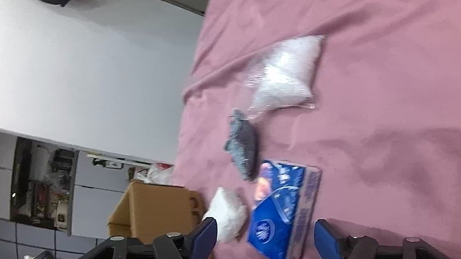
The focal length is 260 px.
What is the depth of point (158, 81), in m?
1.21
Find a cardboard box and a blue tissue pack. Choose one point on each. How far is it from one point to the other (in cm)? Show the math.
Cardboard box: at (148, 211), depth ≈ 25.0 cm
Blue tissue pack: at (287, 186), depth ≈ 16.9 cm
Difference in the image plane ≈ 14.2 cm
Depth difference = 25.0 − 16.9 = 8.1 cm
Distance = √(difference in the image plane² + depth difference²) = √(14.2² + 8.1²) = 16.3 cm
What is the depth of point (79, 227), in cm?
182.1
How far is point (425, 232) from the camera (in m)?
0.10
